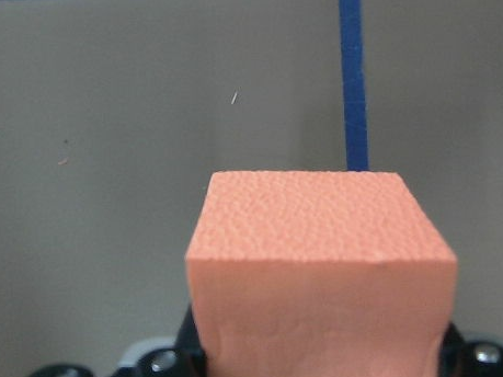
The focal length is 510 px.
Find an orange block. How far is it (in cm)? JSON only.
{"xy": [323, 272], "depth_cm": 12.6}
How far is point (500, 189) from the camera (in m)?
0.229
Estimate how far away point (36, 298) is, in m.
0.252
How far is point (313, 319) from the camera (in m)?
0.128
